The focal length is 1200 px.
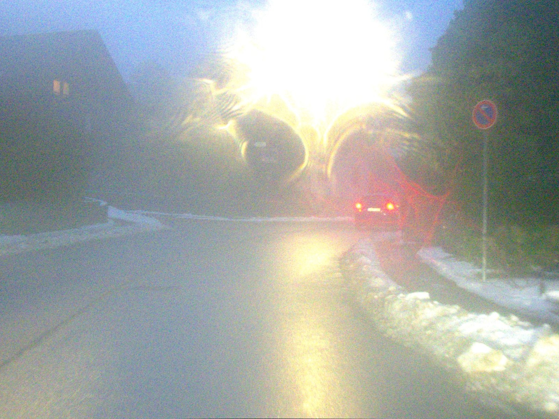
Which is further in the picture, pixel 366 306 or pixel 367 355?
pixel 366 306

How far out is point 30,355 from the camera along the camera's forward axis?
10453 mm

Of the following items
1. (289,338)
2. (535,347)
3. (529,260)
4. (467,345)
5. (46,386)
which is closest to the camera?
(46,386)

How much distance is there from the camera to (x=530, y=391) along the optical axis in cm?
869

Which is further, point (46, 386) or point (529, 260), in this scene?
point (529, 260)

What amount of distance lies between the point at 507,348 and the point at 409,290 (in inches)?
202

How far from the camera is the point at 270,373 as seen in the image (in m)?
9.47

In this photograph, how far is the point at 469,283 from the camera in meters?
17.4

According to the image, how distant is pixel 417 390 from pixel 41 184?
23319 mm

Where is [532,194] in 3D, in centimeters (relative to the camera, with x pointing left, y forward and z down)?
(-370, 1754, -21)

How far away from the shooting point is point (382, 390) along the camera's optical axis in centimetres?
919

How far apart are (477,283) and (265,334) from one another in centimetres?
585

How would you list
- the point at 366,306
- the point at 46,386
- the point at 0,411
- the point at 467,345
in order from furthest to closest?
1. the point at 366,306
2. the point at 467,345
3. the point at 46,386
4. the point at 0,411

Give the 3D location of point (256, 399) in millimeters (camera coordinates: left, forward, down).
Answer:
(169, 8718, 1379)

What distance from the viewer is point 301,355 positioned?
35.6 feet

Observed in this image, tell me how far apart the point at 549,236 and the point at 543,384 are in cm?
933

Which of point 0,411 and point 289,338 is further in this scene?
point 289,338

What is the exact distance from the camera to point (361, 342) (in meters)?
12.0

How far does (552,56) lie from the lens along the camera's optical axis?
27.2 meters

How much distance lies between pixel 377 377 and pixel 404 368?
489mm

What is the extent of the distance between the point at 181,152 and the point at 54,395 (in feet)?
154

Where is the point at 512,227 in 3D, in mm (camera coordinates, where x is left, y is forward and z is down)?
(-3402, 17510, 262)

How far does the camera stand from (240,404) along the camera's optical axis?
27.7 feet
